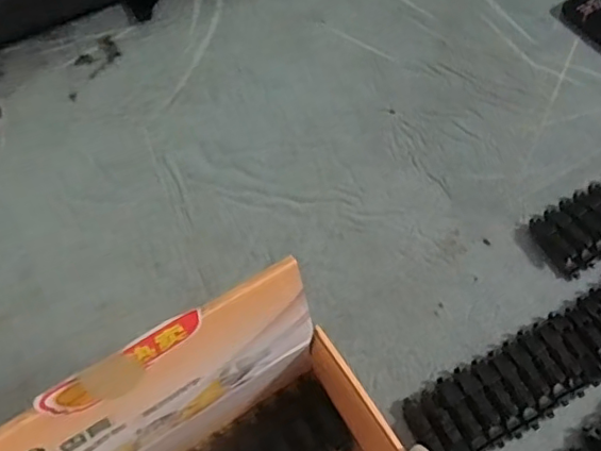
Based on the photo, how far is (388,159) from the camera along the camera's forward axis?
29.56 inches

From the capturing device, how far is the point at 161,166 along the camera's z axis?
0.776m

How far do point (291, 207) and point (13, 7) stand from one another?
51.2 cm

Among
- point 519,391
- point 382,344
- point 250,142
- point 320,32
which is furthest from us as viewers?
point 320,32

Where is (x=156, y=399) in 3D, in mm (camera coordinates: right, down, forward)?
(-98, 121, 440)

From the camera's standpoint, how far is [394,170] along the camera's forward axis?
742 mm

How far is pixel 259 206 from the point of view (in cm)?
73.1

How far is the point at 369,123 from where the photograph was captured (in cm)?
78.2

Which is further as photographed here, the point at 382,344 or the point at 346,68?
the point at 346,68

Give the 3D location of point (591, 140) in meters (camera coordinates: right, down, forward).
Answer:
(0.393, -0.115, 0.754)

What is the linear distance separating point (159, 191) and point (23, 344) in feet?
0.709

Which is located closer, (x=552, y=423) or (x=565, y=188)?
(x=552, y=423)

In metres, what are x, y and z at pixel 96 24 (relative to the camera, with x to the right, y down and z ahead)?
(-0.290, -0.291, 0.914)

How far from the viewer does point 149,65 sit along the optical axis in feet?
2.831

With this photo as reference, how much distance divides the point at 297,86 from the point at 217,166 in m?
0.164

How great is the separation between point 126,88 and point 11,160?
6.50 inches

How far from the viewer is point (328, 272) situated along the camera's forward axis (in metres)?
0.676

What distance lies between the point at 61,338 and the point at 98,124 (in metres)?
0.289

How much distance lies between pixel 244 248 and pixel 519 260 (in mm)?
321

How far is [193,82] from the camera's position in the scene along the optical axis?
842 millimetres

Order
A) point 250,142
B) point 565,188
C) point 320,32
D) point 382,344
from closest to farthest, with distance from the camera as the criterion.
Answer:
1. point 382,344
2. point 565,188
3. point 250,142
4. point 320,32

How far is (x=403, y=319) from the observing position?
644 millimetres

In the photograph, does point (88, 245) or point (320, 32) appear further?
point (320, 32)
